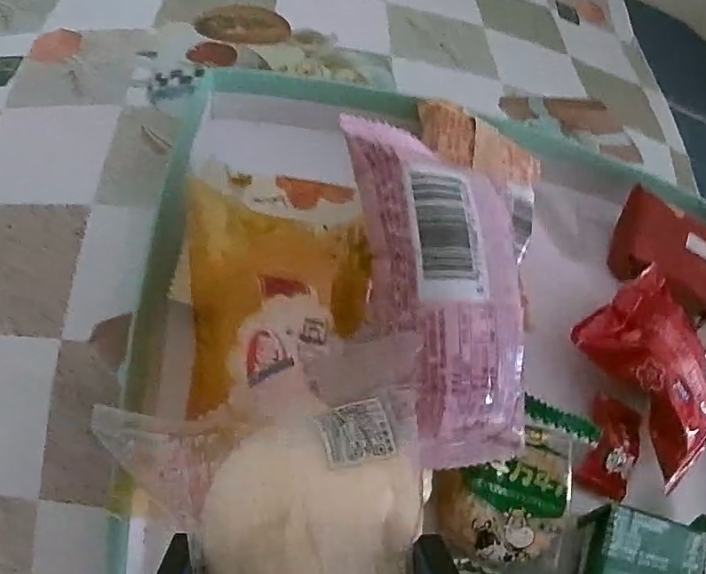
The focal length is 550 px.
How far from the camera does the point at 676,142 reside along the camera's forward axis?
12.89 inches

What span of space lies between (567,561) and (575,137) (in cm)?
22.9

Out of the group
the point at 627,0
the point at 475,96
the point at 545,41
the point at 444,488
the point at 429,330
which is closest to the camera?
the point at 429,330

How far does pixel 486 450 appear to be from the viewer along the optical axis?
5.53 inches

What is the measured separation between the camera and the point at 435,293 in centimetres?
14.1

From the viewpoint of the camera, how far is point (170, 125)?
23.4cm

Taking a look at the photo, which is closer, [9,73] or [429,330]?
[429,330]

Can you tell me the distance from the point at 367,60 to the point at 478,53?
75 millimetres

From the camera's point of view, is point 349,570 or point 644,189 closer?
point 349,570

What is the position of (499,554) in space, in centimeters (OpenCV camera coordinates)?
(5.1, 8.6, 16.1)

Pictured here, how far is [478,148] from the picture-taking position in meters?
0.210

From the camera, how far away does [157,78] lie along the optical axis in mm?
246

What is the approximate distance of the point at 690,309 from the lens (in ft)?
0.783

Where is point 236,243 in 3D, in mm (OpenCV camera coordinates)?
(-33, -13, 154)

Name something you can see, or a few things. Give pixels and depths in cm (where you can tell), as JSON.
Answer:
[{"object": "teal-rimmed tray", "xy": [162, 226], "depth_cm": 18.1}, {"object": "clear-wrapped pale bun", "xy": [305, 526]}]

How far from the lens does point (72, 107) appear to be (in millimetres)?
229

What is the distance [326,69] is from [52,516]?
9.45 inches

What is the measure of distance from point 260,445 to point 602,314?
164 millimetres
